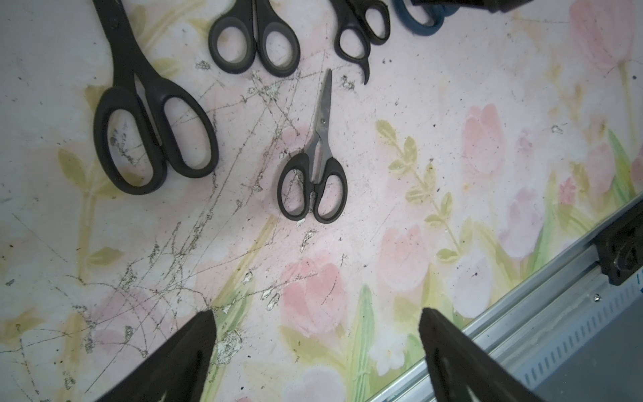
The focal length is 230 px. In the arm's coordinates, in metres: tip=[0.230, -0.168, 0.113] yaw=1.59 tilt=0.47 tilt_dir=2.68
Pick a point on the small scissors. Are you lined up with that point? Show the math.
Small scissors: pixel (302, 162)
Spot straight below the gripper: (290, 252)
Error right in the image ~ 0.009 m
Error up in the image ~ 0.070 m
Image right, in the arm's axes = (cos(yaw), sin(yaw)) = (cos(1.59), sin(1.59)) = (-0.019, 1.000)
Image up, in the arm's axes = (-sin(yaw), cos(yaw)) = (-1.000, -0.019)
Move = error right * image right + error up * image up = 0.009 * (-0.019, 1.000) + 0.070 * (-1.000, -0.019) = (-0.070, 0.008) m
Target = tip + move = (0.230, -0.168) + (-0.070, 0.008) = (0.160, -0.160) m
Distance to move = sqrt((-0.070)**2 + 0.008**2) = 0.070 m
Lined up (within 0.02 m)? 0.070 >= 0.02, so no
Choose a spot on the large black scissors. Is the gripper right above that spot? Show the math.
Large black scissors: pixel (347, 22)
Spot straight below the gripper: (290, 252)
Error right in the image ~ 0.045 m
Error up in the image ~ 0.173 m
Image right, in the arm's axes = (cos(yaw), sin(yaw)) = (cos(1.59), sin(1.59)) = (-0.019, 1.000)
Image up, in the arm's axes = (-sin(yaw), cos(yaw)) = (-1.000, -0.019)
Move = error right * image right + error up * image up = 0.045 * (-0.019, 1.000) + 0.173 * (-1.000, -0.019) = (-0.174, 0.042) m
Target = tip + move = (0.230, -0.168) + (-0.174, 0.042) = (0.056, -0.126) m
Distance to move = sqrt((-0.174)**2 + 0.042**2) = 0.179 m
Lined up (within 0.02 m)? 0.179 >= 0.02, so no
